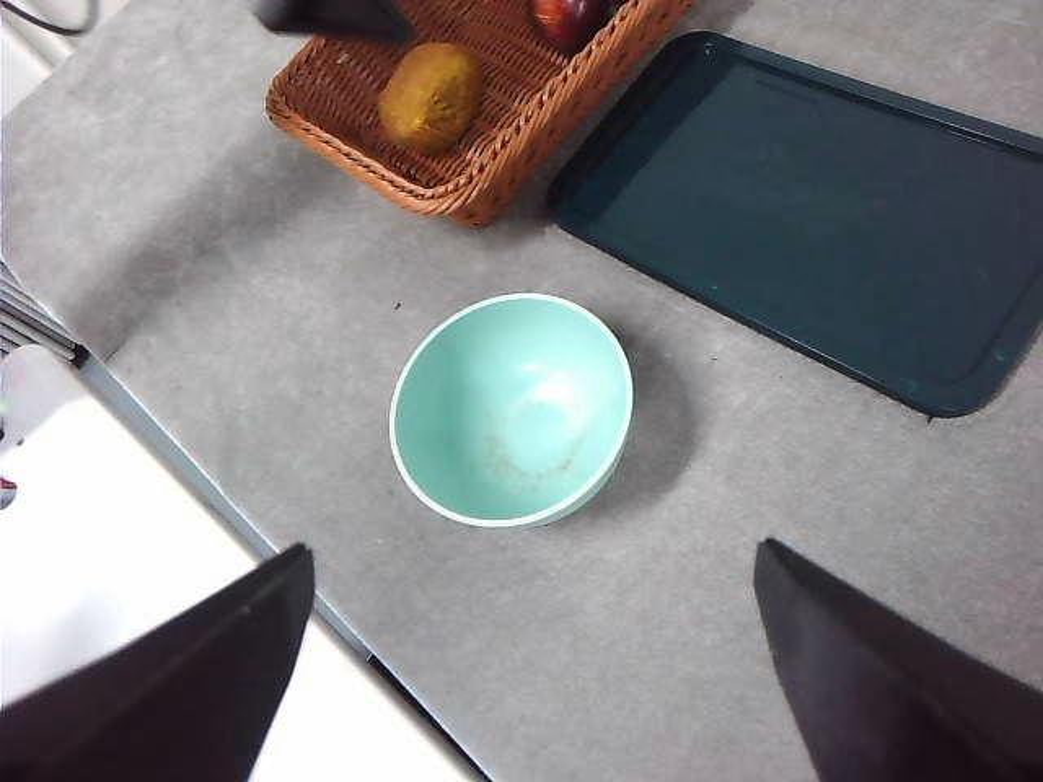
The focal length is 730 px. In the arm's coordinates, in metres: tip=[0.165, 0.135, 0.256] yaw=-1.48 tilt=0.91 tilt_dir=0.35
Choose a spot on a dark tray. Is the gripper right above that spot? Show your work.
Dark tray: pixel (815, 214)
Going straight down, the gripper lands at: (698, 707)
Gap right in the picture ~ 0.087 m
Gap up in the picture ~ 0.243 m
Picture right, in the arm's axes = (cos(yaw), sin(yaw)) = (cos(-1.48), sin(-1.48)) = (0.091, -0.996)
Picture up, in the arm's axes = (-sin(yaw), cos(yaw)) = (0.996, 0.091)
Move = gap right * picture right + gap up * picture up = 0.087 * (0.091, -0.996) + 0.243 * (0.996, 0.091) = (0.250, -0.065) m
Goal = tip + move = (0.165, 0.135) + (0.250, -0.065) = (0.415, 0.070) m
Distance to move = sqrt(0.250**2 + (-0.065)**2) = 0.258 m
Lined up (within 0.02 m)? 0.258 >= 0.02, so no
